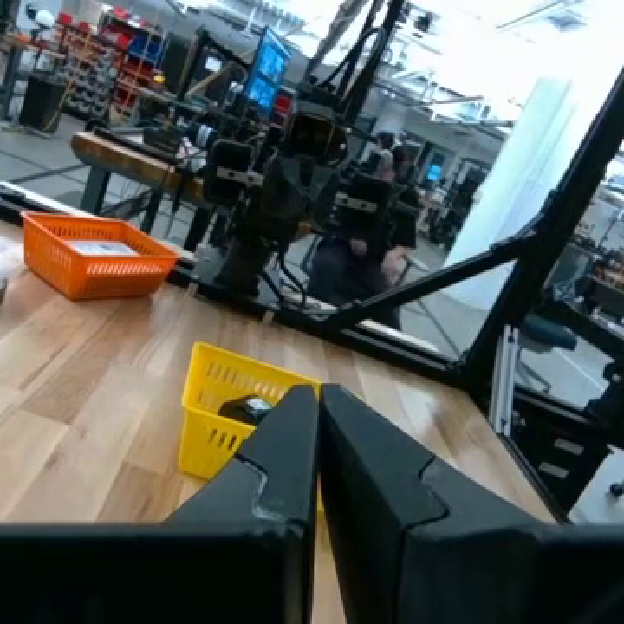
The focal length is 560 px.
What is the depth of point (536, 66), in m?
4.150
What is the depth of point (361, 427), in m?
0.084
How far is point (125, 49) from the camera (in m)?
3.939
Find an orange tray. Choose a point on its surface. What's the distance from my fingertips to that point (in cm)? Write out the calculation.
Where the fingertips would meet: at (328, 415), depth ≈ 11.0 cm
Orange tray: at (85, 276), depth ≈ 59.0 cm
Forward = object depth − fingertip depth = 59.0 − 11.0 = 48.0 cm
Right of the fingertips ≈ -21.0 cm
Down from the fingertips ≈ -6.2 cm
Total distance = √(forward² + right² + down²) = √(48.0² + (-21.0)² + (-6.2)²) = 52.8 cm
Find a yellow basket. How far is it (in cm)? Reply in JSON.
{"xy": [227, 375], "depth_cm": 49.1}
